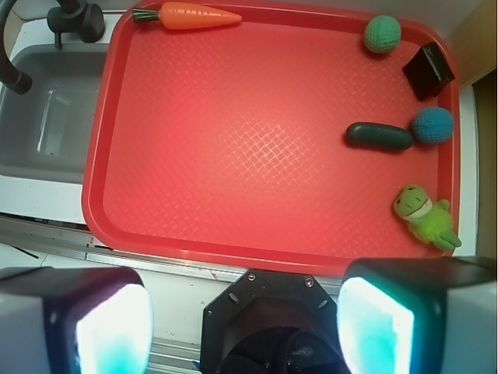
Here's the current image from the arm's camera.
### For this image, determine the depth of the green knitted ball near 382,34. A rough figure will do.
Somewhere near 27 cm.

### Could you work out the distance between the small matte black box near 429,72 and the green knitted ball near 382,34? A rough figure will do.
Approximately 7 cm.

### What would you say the width of the green knitted ball near 382,34 is? A rough figure will do.
The green knitted ball near 382,34: about 4 cm.

